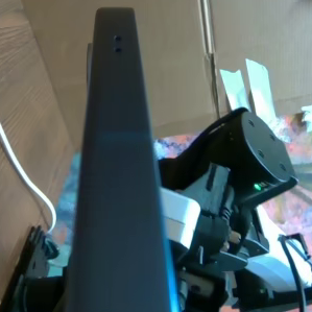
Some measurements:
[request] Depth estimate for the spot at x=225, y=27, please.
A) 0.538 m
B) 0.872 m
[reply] B
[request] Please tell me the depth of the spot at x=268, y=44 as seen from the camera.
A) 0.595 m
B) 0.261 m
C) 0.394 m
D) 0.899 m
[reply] D
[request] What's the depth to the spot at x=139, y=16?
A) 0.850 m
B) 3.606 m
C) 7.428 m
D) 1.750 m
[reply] A
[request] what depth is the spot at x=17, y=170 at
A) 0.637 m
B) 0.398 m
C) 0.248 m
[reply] A
